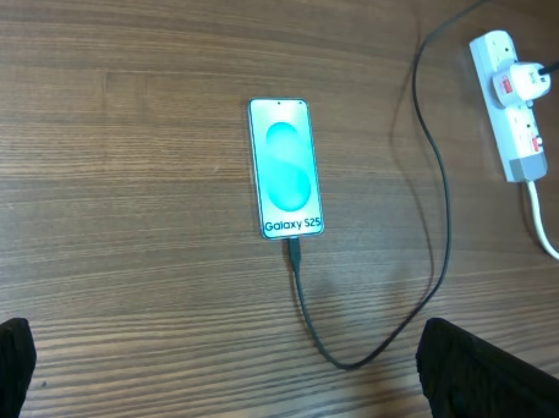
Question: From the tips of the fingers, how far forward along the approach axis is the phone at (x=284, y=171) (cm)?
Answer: about 31.1 cm

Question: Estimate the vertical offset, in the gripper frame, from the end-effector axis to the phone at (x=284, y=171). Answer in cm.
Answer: down 8.3 cm

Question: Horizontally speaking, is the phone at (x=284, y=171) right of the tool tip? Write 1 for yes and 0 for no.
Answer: 1

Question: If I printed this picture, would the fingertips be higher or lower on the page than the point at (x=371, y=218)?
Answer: lower

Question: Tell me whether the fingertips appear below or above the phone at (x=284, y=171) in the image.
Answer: below

